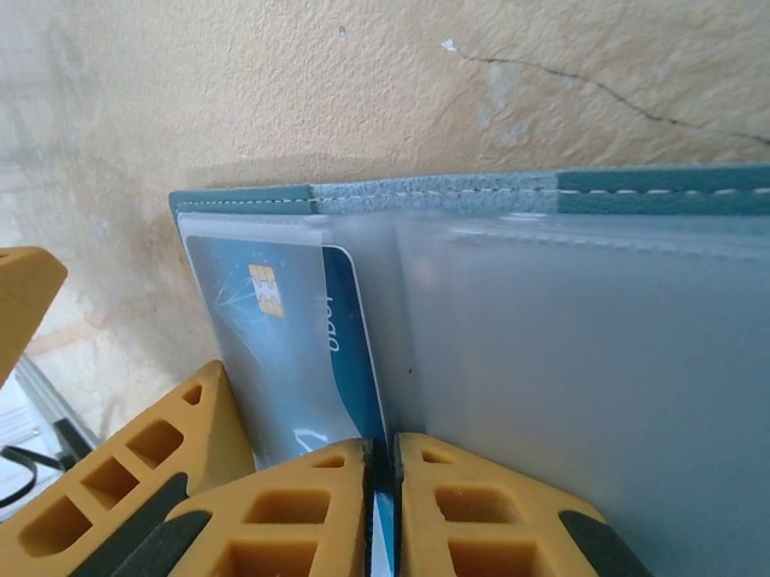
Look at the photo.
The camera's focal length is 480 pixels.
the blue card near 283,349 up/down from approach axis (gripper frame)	0.6 inches up
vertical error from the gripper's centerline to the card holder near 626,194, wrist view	2.3 inches up
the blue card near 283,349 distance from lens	4.0 inches
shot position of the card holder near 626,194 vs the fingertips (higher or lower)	Higher
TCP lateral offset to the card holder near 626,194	1.1 inches right
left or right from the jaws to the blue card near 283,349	Left
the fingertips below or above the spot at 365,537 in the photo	Above
